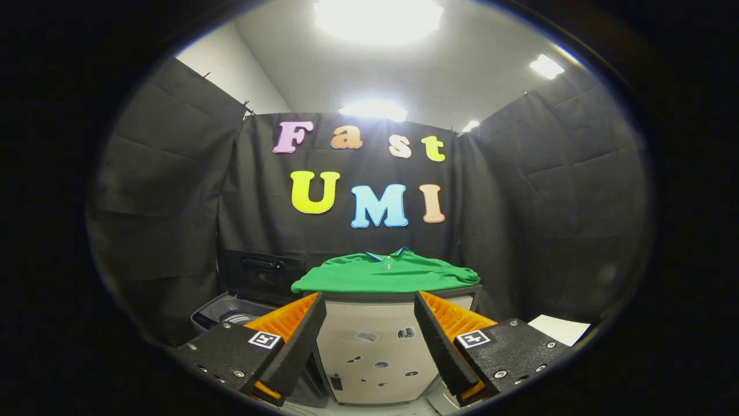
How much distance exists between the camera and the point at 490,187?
1.018 m

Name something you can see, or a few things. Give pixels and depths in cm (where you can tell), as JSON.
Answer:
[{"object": "green polo shirt", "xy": [387, 273], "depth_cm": 46.9}, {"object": "white sheet", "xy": [559, 329]}, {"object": "pale cabinet", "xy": [369, 346], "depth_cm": 31.8}, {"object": "washing machine", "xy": [231, 311], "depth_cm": 46.8}]

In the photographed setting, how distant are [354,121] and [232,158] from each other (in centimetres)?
97.4

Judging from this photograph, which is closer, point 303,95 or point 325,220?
point 325,220

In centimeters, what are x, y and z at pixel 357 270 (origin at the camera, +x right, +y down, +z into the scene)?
(-4.6, 16.7, 48.0)

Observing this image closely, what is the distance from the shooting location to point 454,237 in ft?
3.846

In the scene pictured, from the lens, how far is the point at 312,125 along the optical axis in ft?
4.054

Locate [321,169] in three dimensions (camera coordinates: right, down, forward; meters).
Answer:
(-0.357, -0.354, 1.202)

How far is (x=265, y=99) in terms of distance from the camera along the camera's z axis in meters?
1.580

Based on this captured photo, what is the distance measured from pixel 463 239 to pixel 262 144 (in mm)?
1578

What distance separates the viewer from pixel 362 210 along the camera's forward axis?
1176mm

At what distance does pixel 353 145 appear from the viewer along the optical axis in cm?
126.3

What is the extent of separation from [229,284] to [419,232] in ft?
3.541

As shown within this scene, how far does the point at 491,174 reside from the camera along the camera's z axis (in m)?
1.024

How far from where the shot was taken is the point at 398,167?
1.247 meters

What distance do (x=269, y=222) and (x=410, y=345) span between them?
3.480 ft

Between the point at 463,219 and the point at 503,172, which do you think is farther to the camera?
the point at 463,219

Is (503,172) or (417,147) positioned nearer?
(503,172)
